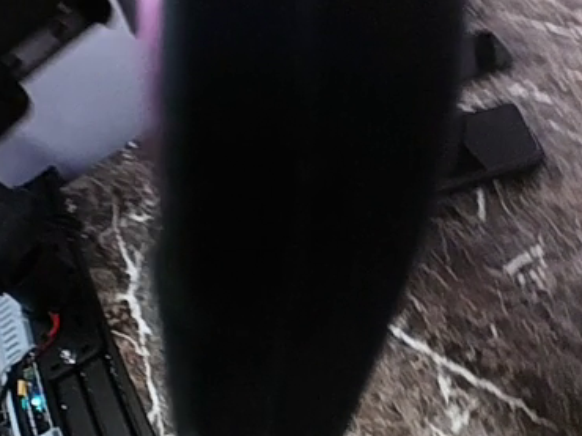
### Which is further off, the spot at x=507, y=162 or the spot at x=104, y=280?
The spot at x=104, y=280, by depth.

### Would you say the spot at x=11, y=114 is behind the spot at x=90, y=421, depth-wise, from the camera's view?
No

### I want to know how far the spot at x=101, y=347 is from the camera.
Maybe 45.6 cm.

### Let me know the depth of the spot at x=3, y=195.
It's about 41.3 cm away.

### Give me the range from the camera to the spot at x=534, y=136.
Estimated at 43.9 cm.

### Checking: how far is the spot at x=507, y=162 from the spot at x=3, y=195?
Roughly 42.9 cm in a straight line.

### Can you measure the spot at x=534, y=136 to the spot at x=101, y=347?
~42.7 cm

